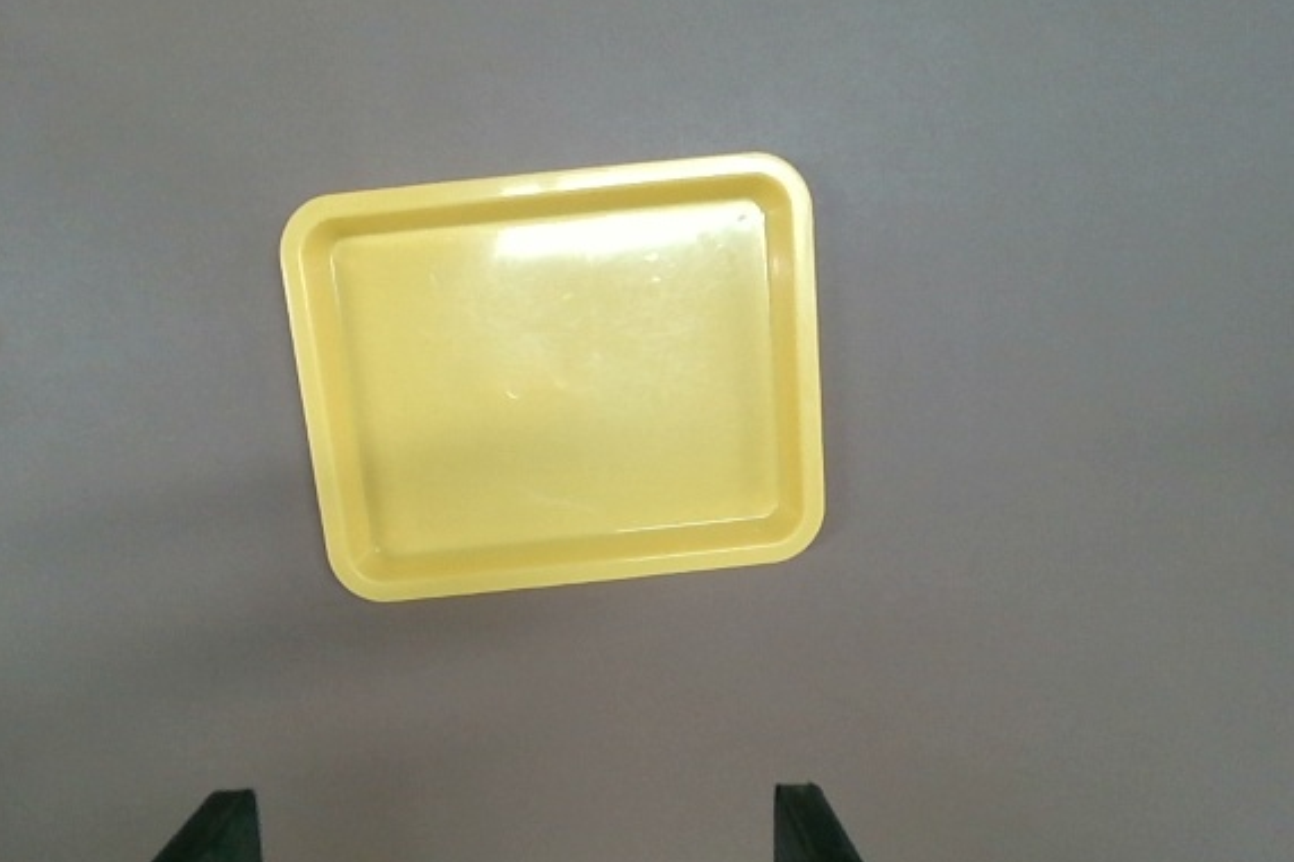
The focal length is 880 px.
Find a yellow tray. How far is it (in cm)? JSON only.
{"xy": [559, 367], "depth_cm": 58.7}
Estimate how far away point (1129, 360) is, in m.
0.588
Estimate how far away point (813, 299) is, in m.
0.561
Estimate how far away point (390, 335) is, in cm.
58.1
